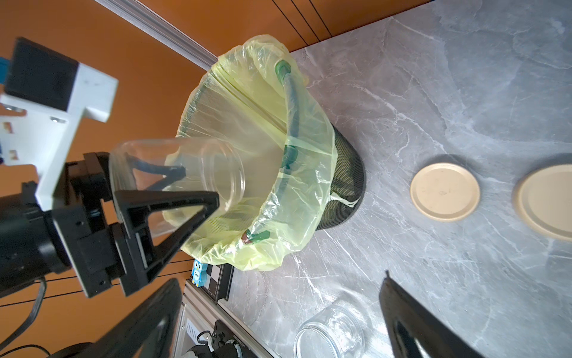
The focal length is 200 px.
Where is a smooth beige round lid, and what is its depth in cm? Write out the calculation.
Pixel: (445, 191)
Edges: (445, 163), (445, 221)
Size in pixels = 221 - 163 = 58 px
True size ~ 8.0 cm
Distance from the camera = focal length * true size / size in pixels = 200 * 8.0 / 58 = 27.6 cm
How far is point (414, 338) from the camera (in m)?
0.073
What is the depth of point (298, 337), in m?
0.418
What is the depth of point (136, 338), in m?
0.067
